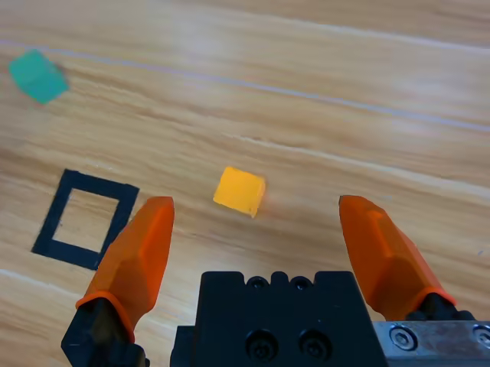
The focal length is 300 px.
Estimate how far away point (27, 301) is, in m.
0.328
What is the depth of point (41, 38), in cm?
41.4
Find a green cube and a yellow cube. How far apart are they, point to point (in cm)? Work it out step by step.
Green cube: at (36, 76), depth ≈ 35.1 cm
Yellow cube: at (240, 190), depth ≈ 29.2 cm
Offset in the image plane ≈ 27.7 cm
Depth offset = 35.1 − 29.2 = 5.9 cm
Straight-line distance = √(offset in the image plane² + depth offset²) = √(27.7² + 5.9²) = 28.3 cm
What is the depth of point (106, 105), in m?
0.377
